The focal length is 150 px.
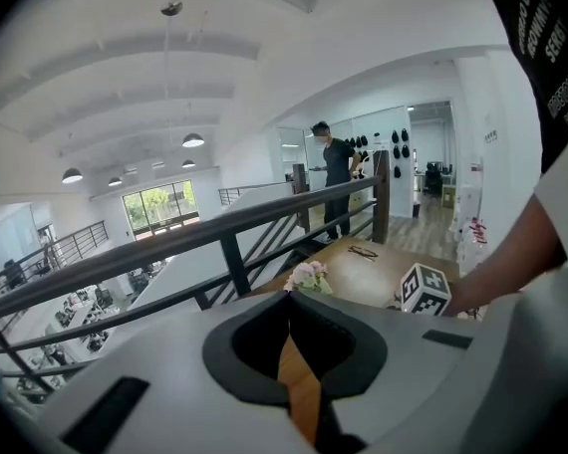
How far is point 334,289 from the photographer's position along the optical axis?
48.3 cm

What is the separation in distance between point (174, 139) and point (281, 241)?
17.492 ft

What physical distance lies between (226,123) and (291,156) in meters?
2.25

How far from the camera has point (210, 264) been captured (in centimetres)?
188.8

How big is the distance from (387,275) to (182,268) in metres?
2.10

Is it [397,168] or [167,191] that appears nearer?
[397,168]

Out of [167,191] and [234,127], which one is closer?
[234,127]

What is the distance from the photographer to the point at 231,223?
0.51 meters

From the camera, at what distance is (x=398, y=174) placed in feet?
8.57

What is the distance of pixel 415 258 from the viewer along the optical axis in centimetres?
52.1

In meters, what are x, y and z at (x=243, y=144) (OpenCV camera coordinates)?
(-1.141, -2.301, 3.808)

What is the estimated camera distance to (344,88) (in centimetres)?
140.3

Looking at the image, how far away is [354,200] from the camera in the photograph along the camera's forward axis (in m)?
3.44

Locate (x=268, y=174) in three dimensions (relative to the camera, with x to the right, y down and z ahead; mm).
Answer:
(-363, -1224, 3383)

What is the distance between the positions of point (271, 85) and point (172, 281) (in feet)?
11.29

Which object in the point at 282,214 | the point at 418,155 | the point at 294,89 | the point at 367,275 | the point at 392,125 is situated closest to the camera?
the point at 367,275

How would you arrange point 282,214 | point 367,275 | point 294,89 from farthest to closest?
point 294,89, point 282,214, point 367,275

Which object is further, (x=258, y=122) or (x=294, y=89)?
(x=258, y=122)

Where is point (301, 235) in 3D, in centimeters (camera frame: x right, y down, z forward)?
(31.3, 15.4, 268.9)

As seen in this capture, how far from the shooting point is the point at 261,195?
2.21 meters

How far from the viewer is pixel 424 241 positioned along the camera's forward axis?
177.8 cm

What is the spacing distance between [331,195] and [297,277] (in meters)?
0.52

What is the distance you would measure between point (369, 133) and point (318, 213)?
2.35 metres
